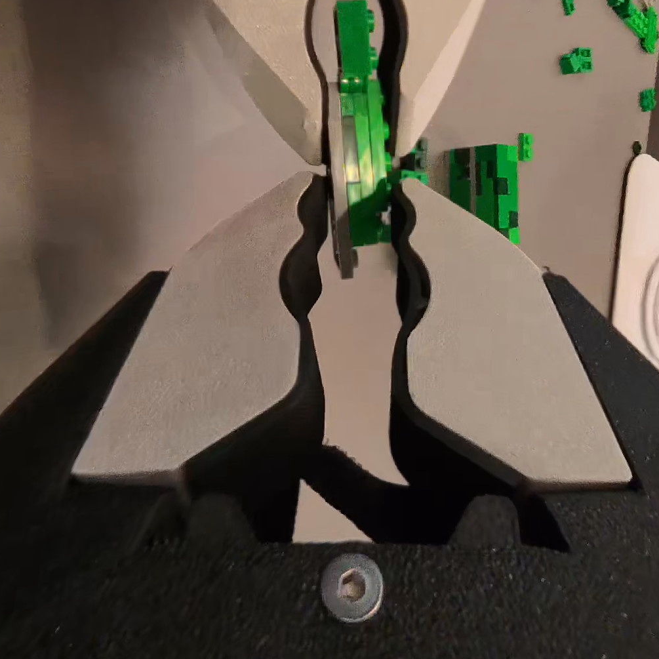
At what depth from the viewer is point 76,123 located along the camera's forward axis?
15.9cm

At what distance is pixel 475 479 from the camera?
70 millimetres

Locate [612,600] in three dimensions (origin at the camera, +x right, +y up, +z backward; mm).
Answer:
(26, -24, -54)

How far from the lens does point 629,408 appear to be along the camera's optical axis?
0.07 metres

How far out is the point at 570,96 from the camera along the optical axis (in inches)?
12.34

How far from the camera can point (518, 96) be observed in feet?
0.93

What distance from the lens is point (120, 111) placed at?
165mm

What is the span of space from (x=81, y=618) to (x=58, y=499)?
16 millimetres

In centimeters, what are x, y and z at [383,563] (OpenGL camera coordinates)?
(0.5, -2.1, -5.7)

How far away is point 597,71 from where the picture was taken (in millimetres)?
329

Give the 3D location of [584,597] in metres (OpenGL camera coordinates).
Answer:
(0.024, -0.024, -0.054)

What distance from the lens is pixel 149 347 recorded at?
0.271 ft

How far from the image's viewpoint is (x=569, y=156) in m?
0.32
